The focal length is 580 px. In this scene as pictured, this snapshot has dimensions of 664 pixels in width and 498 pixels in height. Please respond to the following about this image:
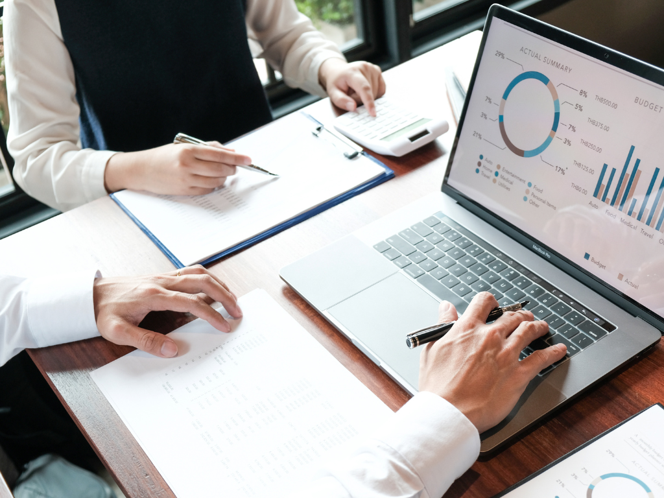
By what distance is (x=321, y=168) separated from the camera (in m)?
1.13

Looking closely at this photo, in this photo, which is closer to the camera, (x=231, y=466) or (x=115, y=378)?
(x=231, y=466)

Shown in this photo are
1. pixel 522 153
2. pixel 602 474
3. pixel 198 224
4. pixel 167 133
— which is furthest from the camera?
pixel 167 133

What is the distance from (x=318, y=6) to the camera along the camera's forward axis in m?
2.30

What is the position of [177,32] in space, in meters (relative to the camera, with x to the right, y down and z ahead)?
(-0.37, -0.52, 1.38)

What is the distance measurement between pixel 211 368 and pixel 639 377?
535 mm

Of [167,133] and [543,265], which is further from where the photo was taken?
[167,133]

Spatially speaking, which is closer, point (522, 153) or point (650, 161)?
point (650, 161)

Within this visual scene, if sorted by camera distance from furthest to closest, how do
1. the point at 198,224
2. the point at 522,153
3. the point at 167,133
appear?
1. the point at 167,133
2. the point at 198,224
3. the point at 522,153

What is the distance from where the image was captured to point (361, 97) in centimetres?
127

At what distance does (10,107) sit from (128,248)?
0.50 metres

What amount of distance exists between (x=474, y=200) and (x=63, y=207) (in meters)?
0.90

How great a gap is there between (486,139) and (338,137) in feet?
1.27

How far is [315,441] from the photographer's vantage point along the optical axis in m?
0.67

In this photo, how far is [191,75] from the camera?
4.77 ft

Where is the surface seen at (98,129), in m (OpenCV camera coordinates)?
(-0.56, -0.29, 1.40)

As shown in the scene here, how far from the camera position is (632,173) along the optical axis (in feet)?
2.34

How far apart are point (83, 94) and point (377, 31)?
144cm

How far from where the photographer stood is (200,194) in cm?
110

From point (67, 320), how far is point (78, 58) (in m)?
0.69

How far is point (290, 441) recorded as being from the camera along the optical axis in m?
0.67

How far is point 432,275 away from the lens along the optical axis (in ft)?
2.79

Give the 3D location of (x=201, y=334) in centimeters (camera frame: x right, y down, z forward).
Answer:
(-18, 12, 82)
